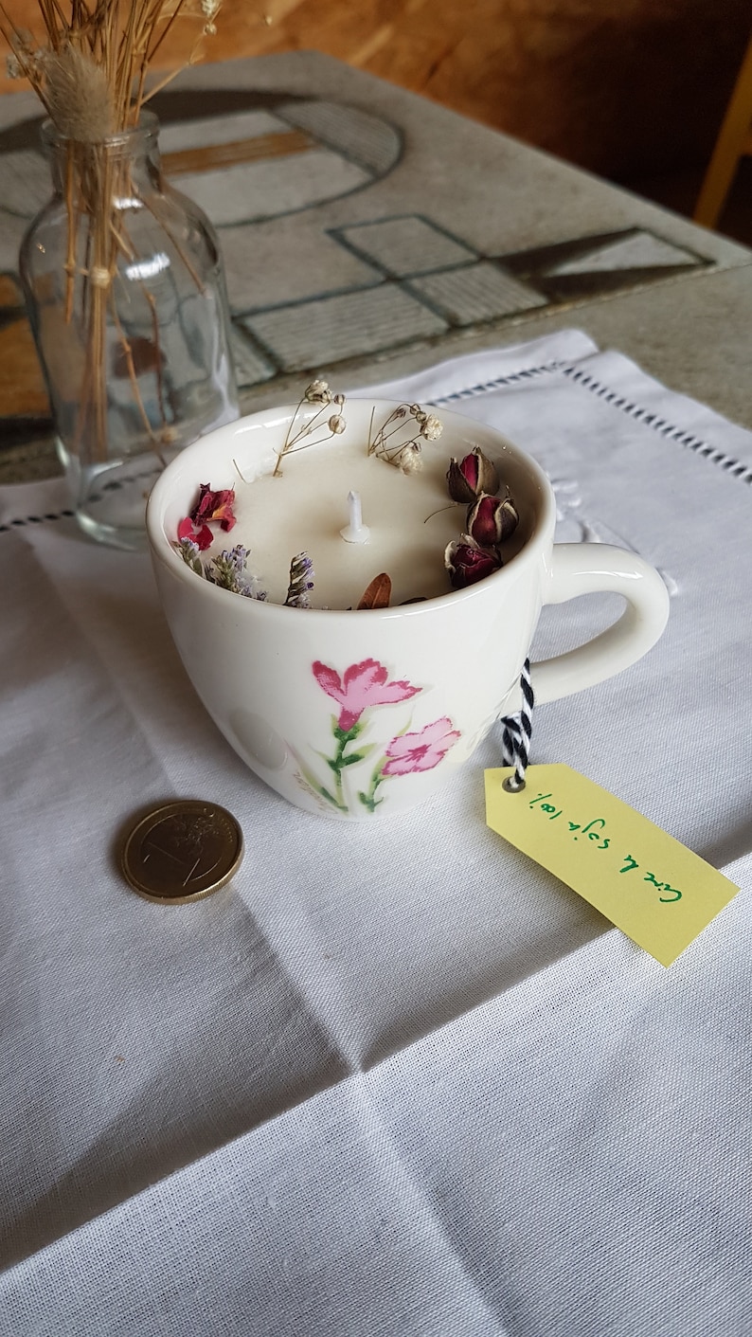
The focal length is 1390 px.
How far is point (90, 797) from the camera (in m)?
0.289
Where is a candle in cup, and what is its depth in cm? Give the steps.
Position in the image: (318, 516)
Endpoints: (214, 484), (521, 535)
Size in the image = sqrt((521 - 214)^2 + (535 - 484)^2) = 311 px
Real size: about 5.9 cm
Depth = focal length * real size / size in the image = 1390 * 5.9 / 311 = 26.4 cm
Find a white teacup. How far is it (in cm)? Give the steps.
Position in the image: (384, 660)
Endpoints: (175, 641), (664, 624)
Size in the image = sqrt((664 - 175)^2 + (641 - 624)^2) = 489 px
Real size: about 8.8 cm
Depth = focal length * real size / size in the image = 1390 * 8.8 / 489 = 25.0 cm
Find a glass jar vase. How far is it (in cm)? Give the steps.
Position in the image: (124, 321)
Endpoints: (116, 136), (136, 546)
Size in the image = sqrt((136 - 116)^2 + (546 - 136)^2) = 410 px
Real size: about 10.0 cm
Depth = focal length * real size / size in the image = 1390 * 10.0 / 410 = 33.9 cm
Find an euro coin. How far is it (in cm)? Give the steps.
Position in the image: (182, 852)
Endpoints: (123, 874), (240, 829)
Size in the image = sqrt((240 - 123)^2 + (874 - 829)^2) = 125 px
Real size: about 2.4 cm
Depth = focal length * real size / size in the image = 1390 * 2.4 / 125 = 26.7 cm
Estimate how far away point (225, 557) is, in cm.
25.0
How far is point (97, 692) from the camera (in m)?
0.315
